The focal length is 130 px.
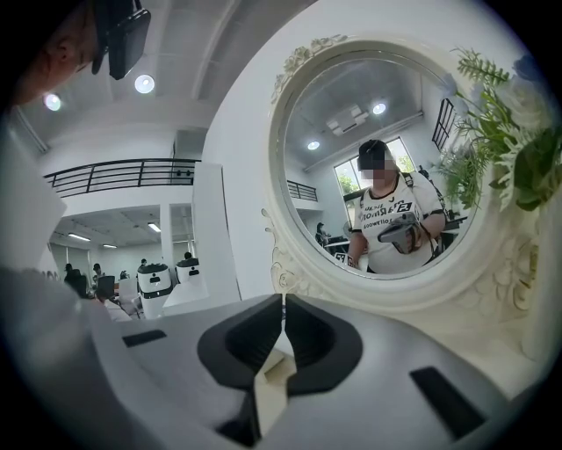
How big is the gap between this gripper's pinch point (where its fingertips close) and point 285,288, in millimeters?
265

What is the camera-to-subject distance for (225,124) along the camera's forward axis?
3.395ft

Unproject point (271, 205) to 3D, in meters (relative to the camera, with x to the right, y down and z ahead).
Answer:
(-0.033, -0.066, 0.374)

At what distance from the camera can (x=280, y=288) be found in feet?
1.241

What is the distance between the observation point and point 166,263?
2.219 meters

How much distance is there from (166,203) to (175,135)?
8.069ft

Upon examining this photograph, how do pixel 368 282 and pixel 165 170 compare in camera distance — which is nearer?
pixel 368 282

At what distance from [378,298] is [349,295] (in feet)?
0.173

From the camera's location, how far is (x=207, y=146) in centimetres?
191.1

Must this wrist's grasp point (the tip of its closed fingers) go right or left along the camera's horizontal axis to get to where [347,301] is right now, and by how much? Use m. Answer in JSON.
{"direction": "right", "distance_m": 0.129}

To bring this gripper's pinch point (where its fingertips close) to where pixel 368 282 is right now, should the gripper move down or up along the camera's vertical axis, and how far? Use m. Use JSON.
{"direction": "down", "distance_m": 0.043}

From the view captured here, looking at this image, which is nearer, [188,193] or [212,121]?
[212,121]

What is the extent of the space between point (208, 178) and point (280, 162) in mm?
957

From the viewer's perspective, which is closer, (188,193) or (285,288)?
(285,288)

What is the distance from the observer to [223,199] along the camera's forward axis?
3.607 feet

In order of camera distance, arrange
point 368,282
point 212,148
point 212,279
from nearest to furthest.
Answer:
1. point 368,282
2. point 212,279
3. point 212,148

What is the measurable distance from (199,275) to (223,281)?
1460 millimetres

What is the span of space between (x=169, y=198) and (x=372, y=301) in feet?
11.881

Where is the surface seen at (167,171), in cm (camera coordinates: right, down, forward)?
(-300.0, -146.1, 263.2)

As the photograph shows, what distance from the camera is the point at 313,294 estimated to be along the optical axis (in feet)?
0.971

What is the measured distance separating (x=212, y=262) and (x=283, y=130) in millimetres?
999

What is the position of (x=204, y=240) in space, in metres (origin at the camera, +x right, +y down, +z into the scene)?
(-0.621, 0.095, 0.949)

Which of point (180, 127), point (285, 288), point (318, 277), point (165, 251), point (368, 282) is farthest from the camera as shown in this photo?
point (180, 127)

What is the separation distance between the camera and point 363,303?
0.195 metres

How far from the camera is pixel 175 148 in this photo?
314.4 cm

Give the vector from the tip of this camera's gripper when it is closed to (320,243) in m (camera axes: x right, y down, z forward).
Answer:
(0.091, -0.017, 0.191)

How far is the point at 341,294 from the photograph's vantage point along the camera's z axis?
0.751ft
